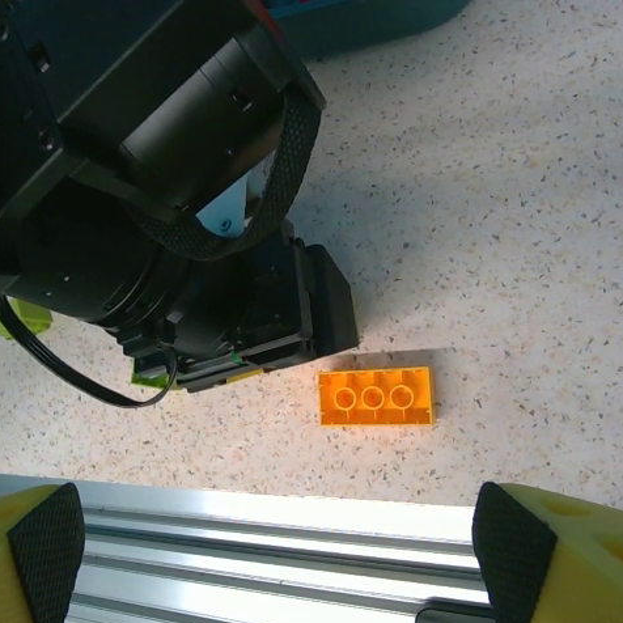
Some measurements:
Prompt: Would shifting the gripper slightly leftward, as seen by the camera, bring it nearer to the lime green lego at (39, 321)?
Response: yes

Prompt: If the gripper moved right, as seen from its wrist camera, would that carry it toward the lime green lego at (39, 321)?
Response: no

